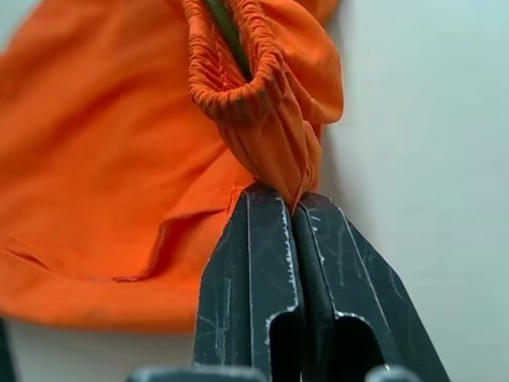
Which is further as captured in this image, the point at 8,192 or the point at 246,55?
the point at 8,192

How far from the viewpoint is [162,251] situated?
7.13 inches

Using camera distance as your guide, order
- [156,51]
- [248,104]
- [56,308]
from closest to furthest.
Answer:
1. [248,104]
2. [56,308]
3. [156,51]

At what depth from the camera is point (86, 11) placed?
266 mm

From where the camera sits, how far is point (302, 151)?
0.08 metres

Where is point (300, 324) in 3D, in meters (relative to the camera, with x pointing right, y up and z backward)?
(0.006, -0.018, -0.060)

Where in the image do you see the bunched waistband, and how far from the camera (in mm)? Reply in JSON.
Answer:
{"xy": [274, 145], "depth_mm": 77}

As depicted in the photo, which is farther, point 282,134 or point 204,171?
point 204,171

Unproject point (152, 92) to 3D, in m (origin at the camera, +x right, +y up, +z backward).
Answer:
(-0.057, 0.055, -0.233)

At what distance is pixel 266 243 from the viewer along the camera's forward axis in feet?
0.22

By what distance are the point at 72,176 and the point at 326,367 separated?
0.19 metres

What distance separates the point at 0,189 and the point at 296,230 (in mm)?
197

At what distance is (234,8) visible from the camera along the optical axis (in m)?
0.08

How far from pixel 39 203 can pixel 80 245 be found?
35mm

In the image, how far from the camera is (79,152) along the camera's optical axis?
0.22 metres

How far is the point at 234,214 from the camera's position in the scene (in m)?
0.07

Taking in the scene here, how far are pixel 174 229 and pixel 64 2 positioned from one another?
0.19 meters

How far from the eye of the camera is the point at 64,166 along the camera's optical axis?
0.22m
